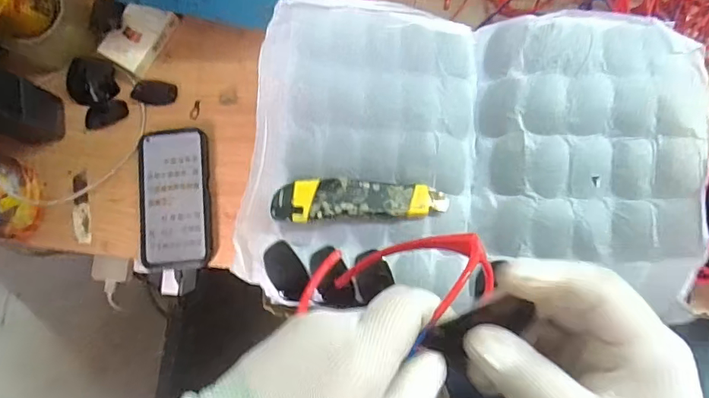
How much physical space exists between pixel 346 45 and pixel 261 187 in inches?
6.19

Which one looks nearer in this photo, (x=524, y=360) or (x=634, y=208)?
(x=524, y=360)

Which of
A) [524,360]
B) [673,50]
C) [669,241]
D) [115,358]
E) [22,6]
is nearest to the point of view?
[524,360]

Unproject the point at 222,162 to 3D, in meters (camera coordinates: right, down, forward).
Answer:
(-0.160, -0.045, 0.571)

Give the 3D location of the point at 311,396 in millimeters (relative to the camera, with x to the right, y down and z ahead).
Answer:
(-17, 79, 189)

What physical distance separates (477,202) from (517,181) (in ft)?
0.138

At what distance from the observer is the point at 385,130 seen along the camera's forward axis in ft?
1.471

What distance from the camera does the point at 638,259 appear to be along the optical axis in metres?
0.401

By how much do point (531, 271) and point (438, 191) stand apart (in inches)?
9.38

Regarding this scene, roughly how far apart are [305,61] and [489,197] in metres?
0.217

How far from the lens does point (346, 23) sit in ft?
1.478

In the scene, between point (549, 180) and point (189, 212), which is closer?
point (549, 180)

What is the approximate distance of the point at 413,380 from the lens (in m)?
0.212

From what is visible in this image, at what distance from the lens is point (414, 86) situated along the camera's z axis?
45.1 cm

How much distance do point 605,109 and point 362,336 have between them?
0.351 metres

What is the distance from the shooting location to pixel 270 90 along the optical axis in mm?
439

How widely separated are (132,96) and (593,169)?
20.66 inches

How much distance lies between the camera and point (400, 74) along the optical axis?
452 mm

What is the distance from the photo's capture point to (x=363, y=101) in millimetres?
449

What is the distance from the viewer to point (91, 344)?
0.850 meters

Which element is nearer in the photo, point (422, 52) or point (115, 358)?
point (422, 52)

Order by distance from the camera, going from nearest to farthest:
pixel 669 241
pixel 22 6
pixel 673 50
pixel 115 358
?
pixel 669 241 → pixel 673 50 → pixel 22 6 → pixel 115 358

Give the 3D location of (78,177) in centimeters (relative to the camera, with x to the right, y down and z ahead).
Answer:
(-33.5, -2.6, 57.5)
